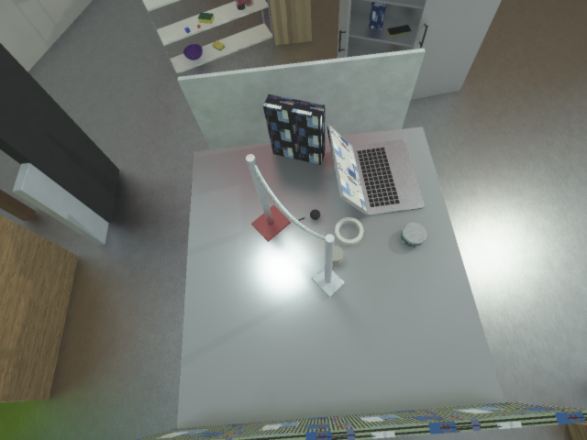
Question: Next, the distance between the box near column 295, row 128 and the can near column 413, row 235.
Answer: Best guess: 57 cm.

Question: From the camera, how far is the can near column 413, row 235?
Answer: Roughly 123 cm from the viewpoint.

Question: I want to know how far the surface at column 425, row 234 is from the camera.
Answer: It's 123 cm away.

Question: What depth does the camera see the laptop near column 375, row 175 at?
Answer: I'd say 137 cm.

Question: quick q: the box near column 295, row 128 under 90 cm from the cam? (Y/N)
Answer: N

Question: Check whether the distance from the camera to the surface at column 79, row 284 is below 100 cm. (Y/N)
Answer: N

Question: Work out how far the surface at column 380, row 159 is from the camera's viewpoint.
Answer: 140 cm from the camera.

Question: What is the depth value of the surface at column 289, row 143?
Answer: Maybe 136 cm.

